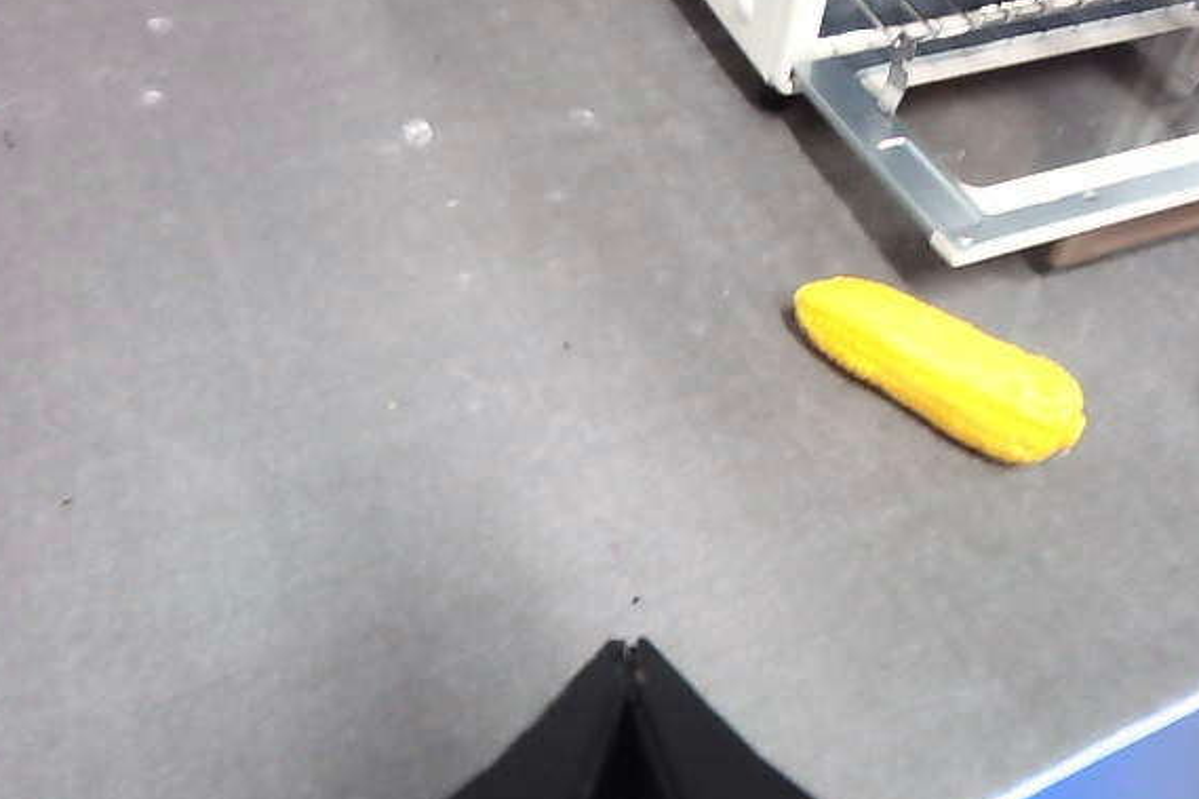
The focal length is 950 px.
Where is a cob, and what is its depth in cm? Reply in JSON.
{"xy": [942, 363], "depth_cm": 40.6}
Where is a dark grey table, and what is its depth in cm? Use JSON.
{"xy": [319, 393], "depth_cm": 42.5}
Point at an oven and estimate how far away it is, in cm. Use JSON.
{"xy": [770, 3], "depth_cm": 50.0}
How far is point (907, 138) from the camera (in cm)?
48.2
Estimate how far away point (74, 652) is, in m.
0.35
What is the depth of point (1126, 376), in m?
0.46
